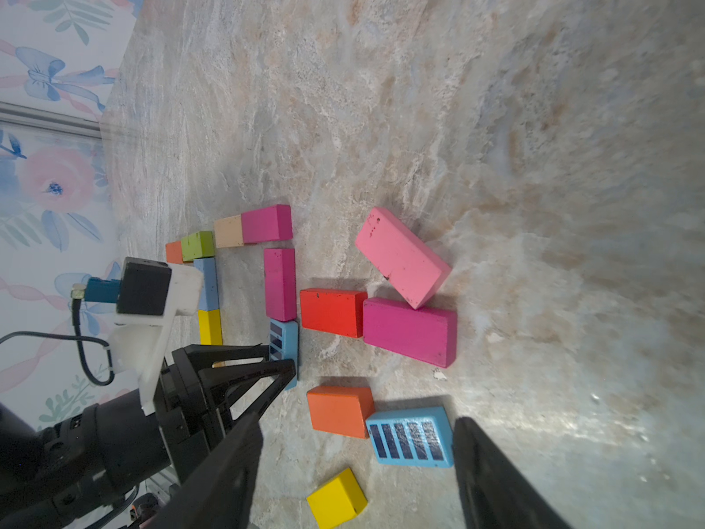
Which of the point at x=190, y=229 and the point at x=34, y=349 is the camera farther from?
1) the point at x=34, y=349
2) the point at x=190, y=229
1

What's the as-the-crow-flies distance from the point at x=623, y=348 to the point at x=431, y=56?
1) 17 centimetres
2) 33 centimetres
1

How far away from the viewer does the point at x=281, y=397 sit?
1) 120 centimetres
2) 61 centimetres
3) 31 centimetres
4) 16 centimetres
3

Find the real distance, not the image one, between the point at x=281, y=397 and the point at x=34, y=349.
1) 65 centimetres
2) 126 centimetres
1

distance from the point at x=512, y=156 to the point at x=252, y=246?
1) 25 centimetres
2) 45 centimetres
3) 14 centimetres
1

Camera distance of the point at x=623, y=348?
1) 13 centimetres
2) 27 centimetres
1

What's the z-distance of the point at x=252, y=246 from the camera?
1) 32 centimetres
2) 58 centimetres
1

